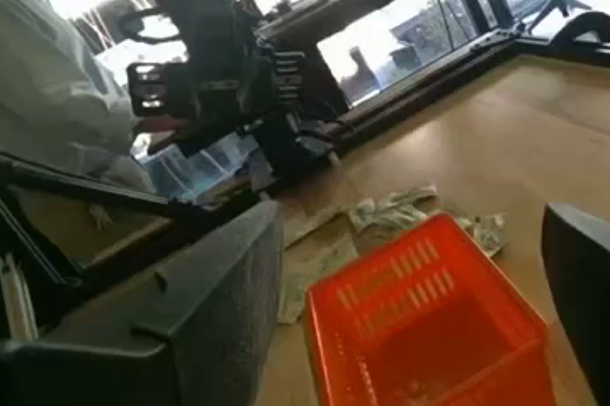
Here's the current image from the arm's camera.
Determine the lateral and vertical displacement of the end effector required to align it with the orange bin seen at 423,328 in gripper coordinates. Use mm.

right by 27 millimeters / down by 198 millimeters

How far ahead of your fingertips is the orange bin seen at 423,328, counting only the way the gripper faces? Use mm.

203 millimeters

